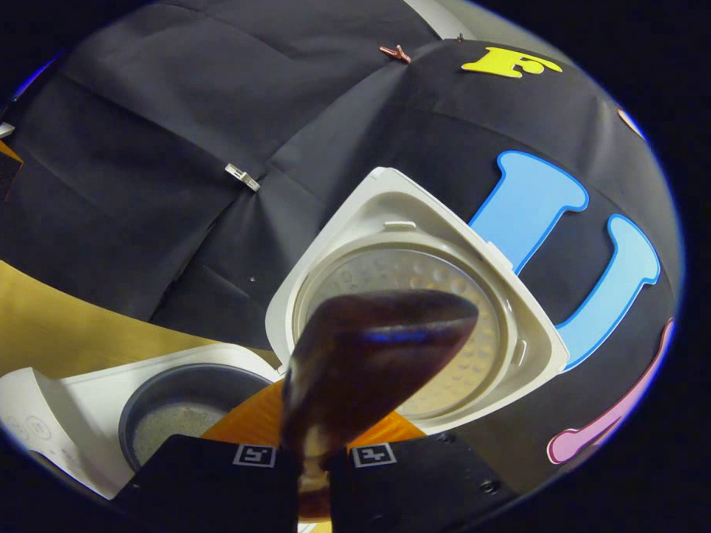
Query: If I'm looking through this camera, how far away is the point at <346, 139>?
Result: Approximately 32.2 centimetres.
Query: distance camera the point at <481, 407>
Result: 15.7 centimetres or so.
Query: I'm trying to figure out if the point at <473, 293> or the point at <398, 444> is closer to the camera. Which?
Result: It looks like the point at <398, 444> is nearer.
